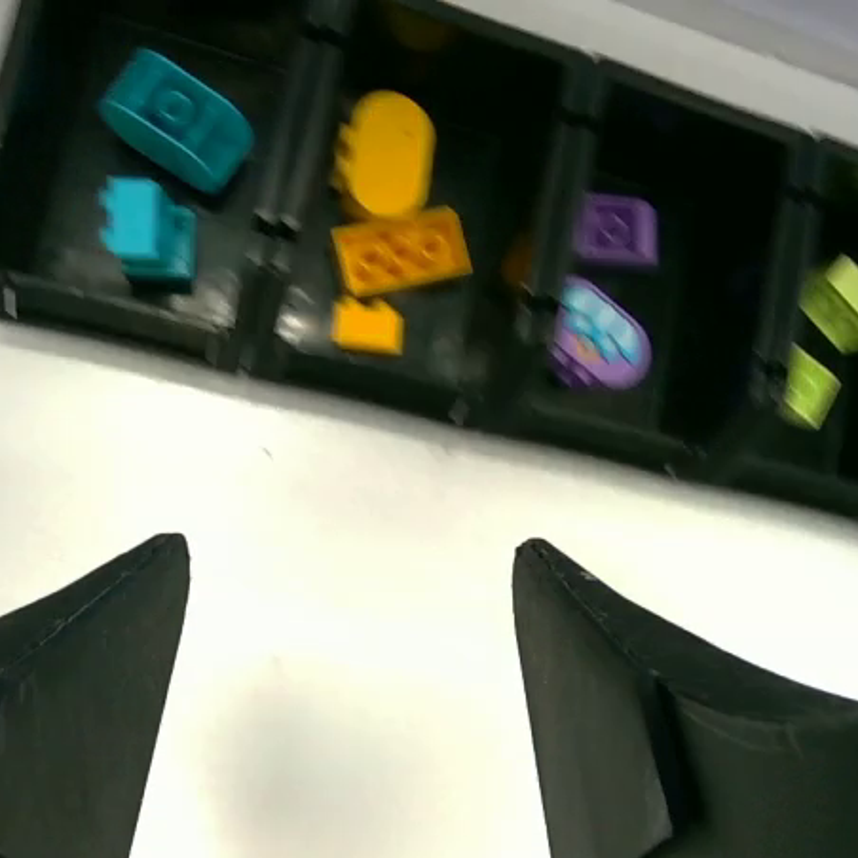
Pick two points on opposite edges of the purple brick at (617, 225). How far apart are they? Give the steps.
True size ~ 3.7 cm
Edge pixels: (614, 262), (620, 195)
Apparent size = sqrt((620 - 614)**2 + (262 - 195)**2) = 67 px
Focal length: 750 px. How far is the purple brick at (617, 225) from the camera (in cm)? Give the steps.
Depth = focal length * true size / apparent size = 750 * 3.7 / 67 = 41.4 cm
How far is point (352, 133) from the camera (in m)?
0.36
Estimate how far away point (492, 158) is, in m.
0.41
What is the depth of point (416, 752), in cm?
38.7
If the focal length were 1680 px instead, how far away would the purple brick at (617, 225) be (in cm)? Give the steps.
Depth = focal length * true size / apparent size = 1680 * 3.7 / 67 = 92.8 cm
